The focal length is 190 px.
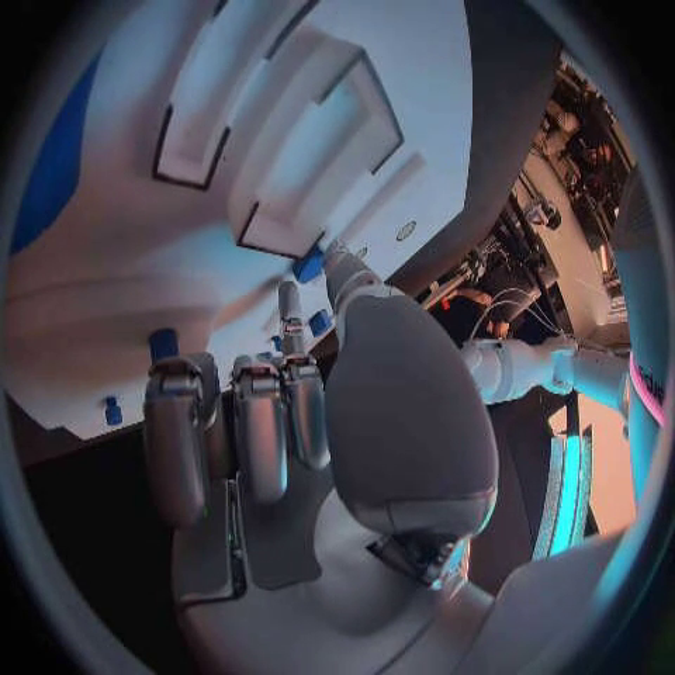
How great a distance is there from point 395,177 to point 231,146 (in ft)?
0.321

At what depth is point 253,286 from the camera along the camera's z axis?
120 millimetres

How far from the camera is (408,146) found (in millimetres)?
85

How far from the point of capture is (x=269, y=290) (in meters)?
0.134

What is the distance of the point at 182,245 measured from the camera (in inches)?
2.51

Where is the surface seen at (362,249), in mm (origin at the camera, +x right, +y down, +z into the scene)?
(25, -56, 146)

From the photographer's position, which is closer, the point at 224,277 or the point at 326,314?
the point at 224,277

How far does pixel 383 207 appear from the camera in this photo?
0.113 metres

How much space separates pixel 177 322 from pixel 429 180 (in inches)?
7.62

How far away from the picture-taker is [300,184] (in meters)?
0.078

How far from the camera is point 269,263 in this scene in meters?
0.111

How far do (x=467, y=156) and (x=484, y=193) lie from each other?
15.1 centimetres

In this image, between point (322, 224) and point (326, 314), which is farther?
point (326, 314)

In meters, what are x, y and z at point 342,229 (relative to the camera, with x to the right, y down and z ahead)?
(0.008, -0.059, 0.123)

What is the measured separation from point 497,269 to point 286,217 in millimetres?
1663

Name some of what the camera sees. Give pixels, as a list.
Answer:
- board (422, 85)

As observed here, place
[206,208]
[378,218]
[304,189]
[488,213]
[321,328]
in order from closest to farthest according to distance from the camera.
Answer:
[206,208] → [304,189] → [378,218] → [321,328] → [488,213]

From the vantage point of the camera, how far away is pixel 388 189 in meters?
0.107
